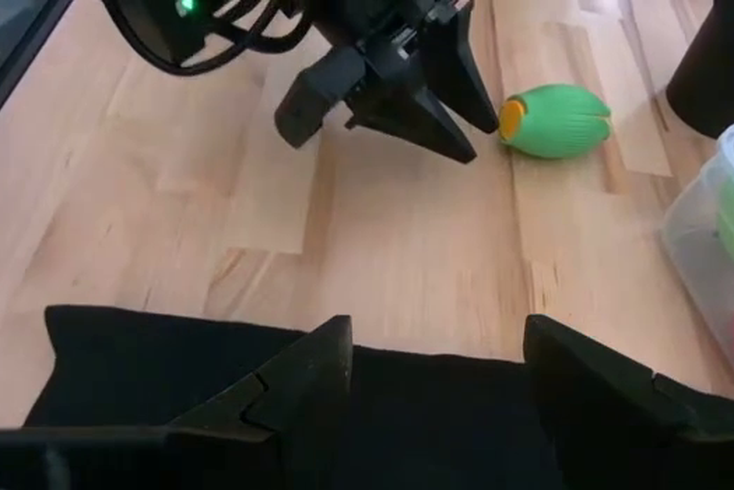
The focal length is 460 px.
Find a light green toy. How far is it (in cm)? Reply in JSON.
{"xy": [552, 118], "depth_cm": 30.7}
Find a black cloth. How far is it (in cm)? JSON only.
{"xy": [443, 443], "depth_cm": 21.8}
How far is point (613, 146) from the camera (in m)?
0.359
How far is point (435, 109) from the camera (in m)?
0.267
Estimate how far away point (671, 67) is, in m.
0.430
